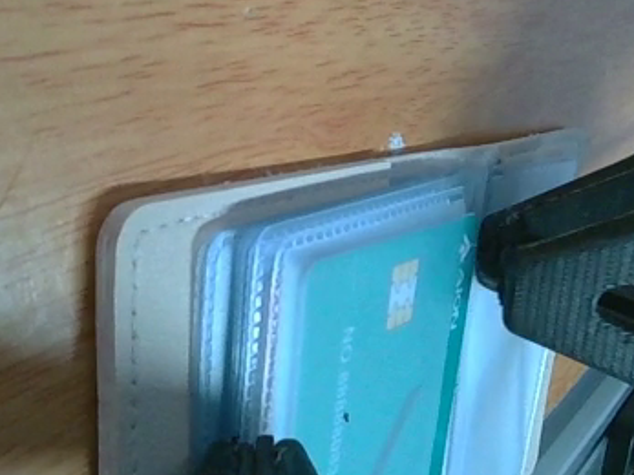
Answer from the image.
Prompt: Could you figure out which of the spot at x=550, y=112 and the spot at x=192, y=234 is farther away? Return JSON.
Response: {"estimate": "spot at x=550, y=112"}

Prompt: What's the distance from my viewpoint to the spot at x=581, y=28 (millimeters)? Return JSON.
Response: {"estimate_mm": 189}

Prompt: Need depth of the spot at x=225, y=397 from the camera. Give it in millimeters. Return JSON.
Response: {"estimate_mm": 93}

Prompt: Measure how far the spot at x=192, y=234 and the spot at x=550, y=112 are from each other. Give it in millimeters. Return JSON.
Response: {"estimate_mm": 128}

